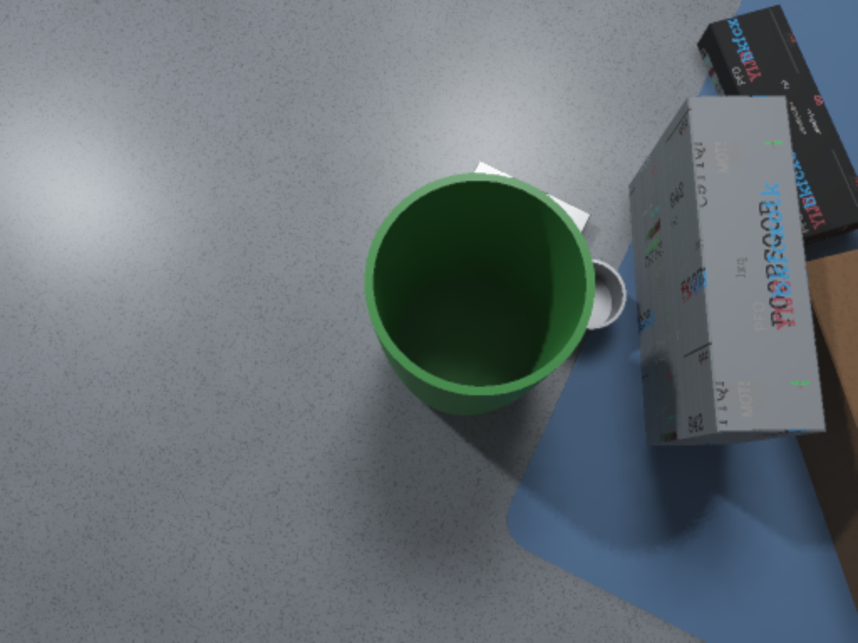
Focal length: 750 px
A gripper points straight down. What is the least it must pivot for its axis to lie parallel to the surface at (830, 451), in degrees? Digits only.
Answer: 0
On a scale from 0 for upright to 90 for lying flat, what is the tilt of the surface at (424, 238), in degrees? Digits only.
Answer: 1
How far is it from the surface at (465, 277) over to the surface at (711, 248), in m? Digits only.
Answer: 0.132
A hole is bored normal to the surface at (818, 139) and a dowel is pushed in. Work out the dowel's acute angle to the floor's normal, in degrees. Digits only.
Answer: 0
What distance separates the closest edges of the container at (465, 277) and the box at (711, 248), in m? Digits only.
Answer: 0.049
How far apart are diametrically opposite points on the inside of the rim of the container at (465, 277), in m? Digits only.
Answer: 0.076
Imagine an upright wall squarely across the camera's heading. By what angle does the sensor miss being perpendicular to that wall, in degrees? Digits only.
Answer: 12
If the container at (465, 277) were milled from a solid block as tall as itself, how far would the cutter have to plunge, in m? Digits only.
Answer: 0.118
